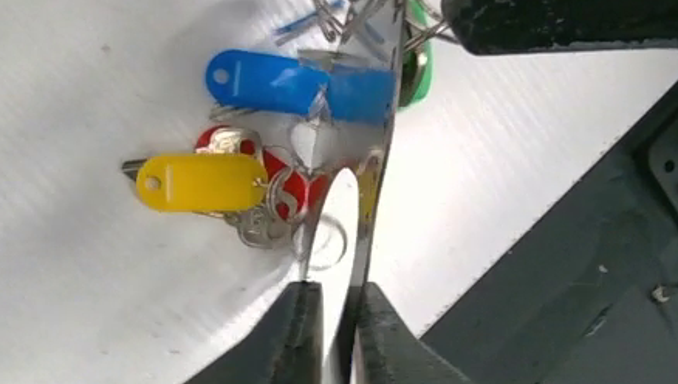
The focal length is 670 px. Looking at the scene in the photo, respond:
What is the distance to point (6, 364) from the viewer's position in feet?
0.799

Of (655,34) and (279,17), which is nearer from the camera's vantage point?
(655,34)

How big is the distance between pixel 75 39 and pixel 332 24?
0.096 metres

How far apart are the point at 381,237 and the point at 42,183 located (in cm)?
13.4

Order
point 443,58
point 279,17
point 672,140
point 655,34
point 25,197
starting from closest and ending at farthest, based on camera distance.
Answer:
point 655,34, point 25,197, point 279,17, point 443,58, point 672,140

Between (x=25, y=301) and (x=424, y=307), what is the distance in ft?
0.526

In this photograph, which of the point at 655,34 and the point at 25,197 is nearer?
the point at 655,34

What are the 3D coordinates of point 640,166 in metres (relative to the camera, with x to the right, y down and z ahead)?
(0.145, -0.012, 0.322)

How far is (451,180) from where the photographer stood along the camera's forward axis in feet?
0.965

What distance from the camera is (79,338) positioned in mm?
251

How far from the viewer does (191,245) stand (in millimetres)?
261

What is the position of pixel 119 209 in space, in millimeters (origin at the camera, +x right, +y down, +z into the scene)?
(-82, 7, 252)

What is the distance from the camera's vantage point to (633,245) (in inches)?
12.80

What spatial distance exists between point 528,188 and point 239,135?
5.33 inches

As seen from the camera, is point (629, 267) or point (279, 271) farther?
point (629, 267)

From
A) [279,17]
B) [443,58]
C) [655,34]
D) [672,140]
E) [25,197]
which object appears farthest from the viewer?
[672,140]

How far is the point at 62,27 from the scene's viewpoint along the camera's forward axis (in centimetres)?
24.3

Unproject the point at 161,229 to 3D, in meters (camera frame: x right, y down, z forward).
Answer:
(-0.068, 0.015, 0.257)

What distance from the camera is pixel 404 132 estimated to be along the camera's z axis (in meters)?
0.286

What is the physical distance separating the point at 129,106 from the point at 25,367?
0.341ft

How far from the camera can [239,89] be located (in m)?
0.250

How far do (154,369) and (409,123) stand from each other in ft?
0.472

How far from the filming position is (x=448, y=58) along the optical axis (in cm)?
29.0
